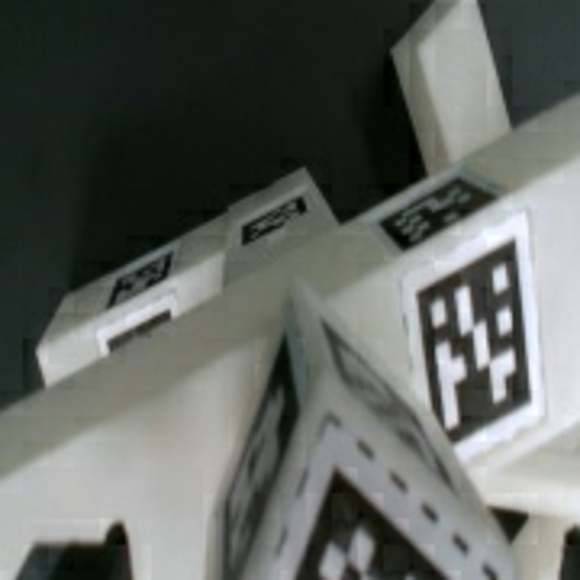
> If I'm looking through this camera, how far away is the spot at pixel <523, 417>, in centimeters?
10.2 centimeters.
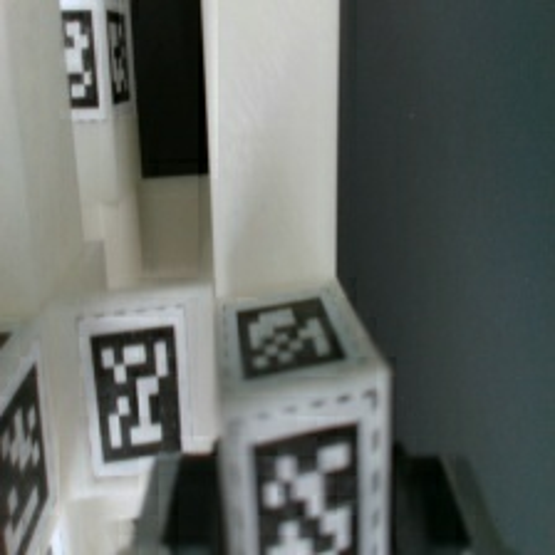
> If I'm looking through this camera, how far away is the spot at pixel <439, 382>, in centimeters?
22.6 centimeters.
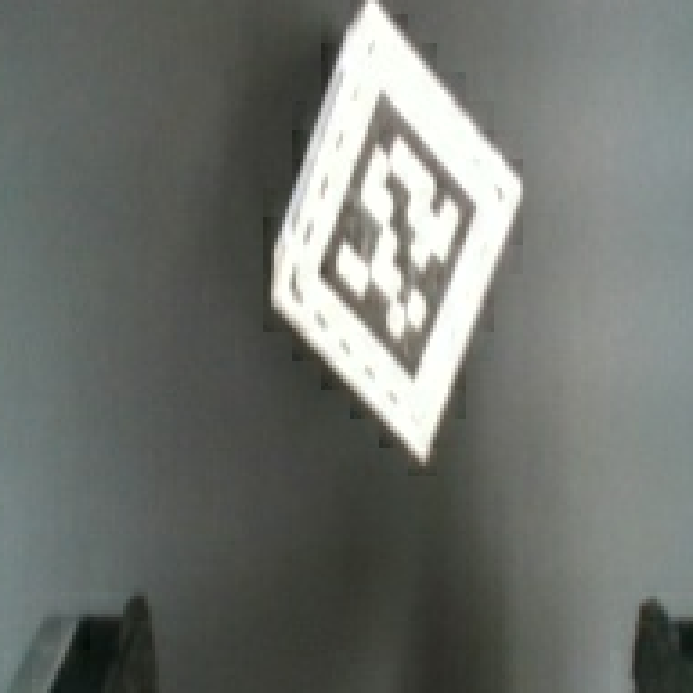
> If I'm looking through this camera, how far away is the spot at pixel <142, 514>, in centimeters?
12.5 centimeters.
